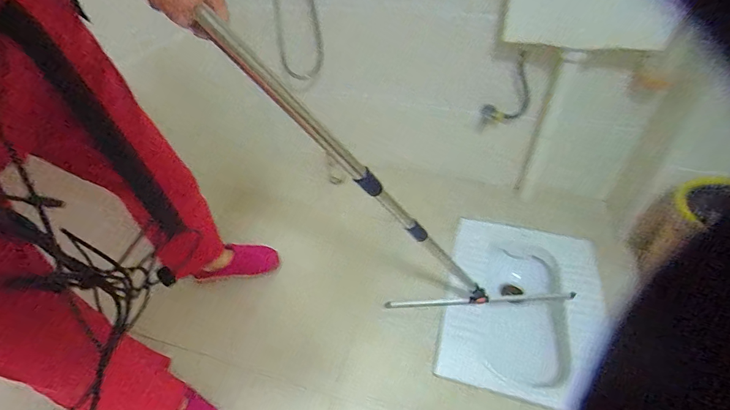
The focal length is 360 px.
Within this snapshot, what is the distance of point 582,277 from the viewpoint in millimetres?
1045

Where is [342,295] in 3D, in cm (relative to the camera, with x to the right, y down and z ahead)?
(-6.6, 26.8, 106.0)

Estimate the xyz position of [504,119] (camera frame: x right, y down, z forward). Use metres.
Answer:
(0.455, -0.279, 1.176)

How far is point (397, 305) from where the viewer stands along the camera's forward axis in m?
0.98

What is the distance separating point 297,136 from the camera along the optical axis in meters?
1.32

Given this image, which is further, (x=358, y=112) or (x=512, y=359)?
(x=358, y=112)

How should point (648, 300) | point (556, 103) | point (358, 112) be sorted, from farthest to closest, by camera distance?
point (358, 112) → point (556, 103) → point (648, 300)

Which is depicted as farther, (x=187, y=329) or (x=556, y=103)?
(x=556, y=103)

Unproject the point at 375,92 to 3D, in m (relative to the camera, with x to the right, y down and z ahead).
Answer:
(0.038, -0.402, 1.289)

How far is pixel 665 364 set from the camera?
2.771ft

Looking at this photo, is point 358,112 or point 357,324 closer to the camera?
point 357,324

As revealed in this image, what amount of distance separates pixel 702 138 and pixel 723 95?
0.12m

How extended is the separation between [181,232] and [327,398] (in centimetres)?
53.1

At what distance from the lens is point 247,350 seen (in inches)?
35.54

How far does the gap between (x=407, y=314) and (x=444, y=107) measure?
2.324ft

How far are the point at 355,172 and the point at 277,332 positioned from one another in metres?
0.61

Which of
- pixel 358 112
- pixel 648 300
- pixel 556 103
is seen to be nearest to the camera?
pixel 648 300

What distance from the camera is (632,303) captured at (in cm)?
96.2

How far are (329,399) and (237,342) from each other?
27.5 centimetres

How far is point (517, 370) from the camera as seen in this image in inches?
33.70

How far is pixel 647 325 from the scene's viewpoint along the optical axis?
3.005ft

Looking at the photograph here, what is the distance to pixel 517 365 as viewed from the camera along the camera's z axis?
86.4 cm

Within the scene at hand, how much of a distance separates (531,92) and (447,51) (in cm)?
28.2
